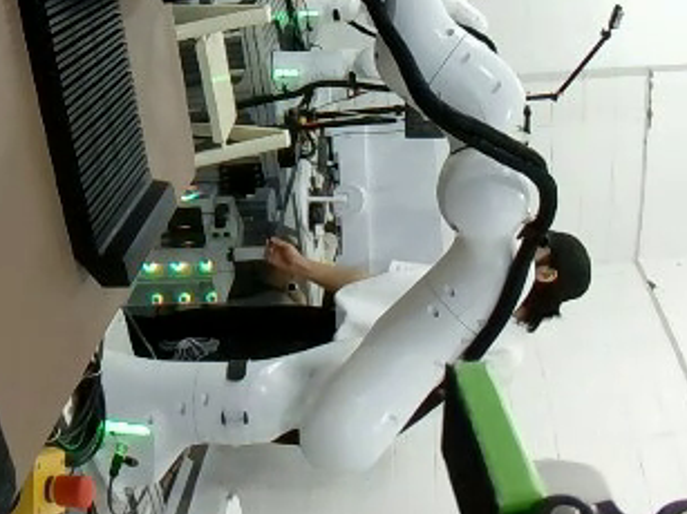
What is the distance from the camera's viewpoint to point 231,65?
245.6cm

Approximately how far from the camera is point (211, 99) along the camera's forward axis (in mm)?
2078

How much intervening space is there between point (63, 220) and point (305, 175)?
7.129 ft

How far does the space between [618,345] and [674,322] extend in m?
0.400

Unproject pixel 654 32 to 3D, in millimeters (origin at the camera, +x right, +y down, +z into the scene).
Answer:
(1815, -1220, 4306)

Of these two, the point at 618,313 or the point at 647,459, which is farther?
the point at 618,313

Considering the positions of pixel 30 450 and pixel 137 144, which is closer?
pixel 30 450

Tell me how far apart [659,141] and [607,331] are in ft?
3.831

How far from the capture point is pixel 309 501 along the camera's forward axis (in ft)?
12.346

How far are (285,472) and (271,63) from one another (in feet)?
7.238

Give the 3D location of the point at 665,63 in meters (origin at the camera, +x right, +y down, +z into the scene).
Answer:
(1.902, -1.059, 4.388)

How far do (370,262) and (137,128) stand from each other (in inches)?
83.79

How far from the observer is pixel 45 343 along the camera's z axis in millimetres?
645

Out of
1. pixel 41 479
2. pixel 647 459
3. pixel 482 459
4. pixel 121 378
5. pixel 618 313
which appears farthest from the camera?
pixel 618 313

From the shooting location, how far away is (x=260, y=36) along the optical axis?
240.4 centimetres

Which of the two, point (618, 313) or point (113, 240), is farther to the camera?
point (618, 313)

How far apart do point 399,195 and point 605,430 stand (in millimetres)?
1792

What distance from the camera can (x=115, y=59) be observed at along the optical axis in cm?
76.3

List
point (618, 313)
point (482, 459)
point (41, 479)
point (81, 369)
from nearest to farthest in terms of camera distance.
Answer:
point (482, 459) < point (81, 369) < point (41, 479) < point (618, 313)

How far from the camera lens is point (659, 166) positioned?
15.443 ft

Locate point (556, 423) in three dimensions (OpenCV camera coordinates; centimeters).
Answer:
(106.2, 82.6, 389.0)

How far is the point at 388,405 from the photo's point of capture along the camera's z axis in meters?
0.970

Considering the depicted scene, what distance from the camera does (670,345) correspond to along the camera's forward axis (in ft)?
14.034
